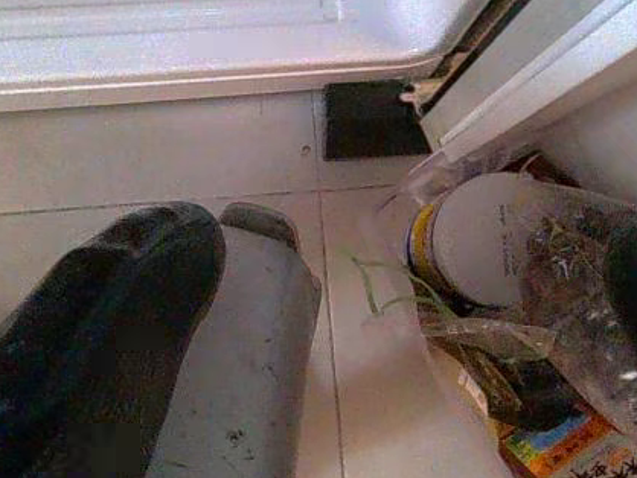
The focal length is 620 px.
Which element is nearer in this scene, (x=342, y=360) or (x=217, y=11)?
(x=217, y=11)

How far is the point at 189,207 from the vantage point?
0.100 metres

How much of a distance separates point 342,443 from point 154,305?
549 millimetres

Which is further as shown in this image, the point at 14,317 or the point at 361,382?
the point at 361,382

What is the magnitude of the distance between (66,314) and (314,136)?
523mm

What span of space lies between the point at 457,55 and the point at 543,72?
0.233 metres

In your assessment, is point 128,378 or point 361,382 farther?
point 361,382

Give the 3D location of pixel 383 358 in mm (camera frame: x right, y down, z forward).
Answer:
(62, 113, 591)

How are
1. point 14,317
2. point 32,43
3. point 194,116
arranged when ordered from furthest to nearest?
point 194,116, point 32,43, point 14,317

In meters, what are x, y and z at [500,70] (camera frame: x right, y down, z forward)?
(0.084, -0.078, 0.275)

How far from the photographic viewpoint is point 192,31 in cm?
46.8

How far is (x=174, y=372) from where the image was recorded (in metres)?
0.091

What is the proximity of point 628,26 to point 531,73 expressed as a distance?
2.97 inches

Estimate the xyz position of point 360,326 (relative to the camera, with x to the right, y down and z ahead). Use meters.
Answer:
(0.040, 0.082, 0.589)

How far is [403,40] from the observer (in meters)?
0.466

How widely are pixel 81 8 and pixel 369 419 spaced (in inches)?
17.06

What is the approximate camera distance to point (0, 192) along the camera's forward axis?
0.576m

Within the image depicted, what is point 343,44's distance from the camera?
1.545 ft

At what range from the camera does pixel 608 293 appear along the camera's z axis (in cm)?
10.3

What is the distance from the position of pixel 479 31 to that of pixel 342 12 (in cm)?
12.6

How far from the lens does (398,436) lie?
59.3 centimetres

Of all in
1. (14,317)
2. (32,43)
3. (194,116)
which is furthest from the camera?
(194,116)

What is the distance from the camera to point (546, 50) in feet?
0.709
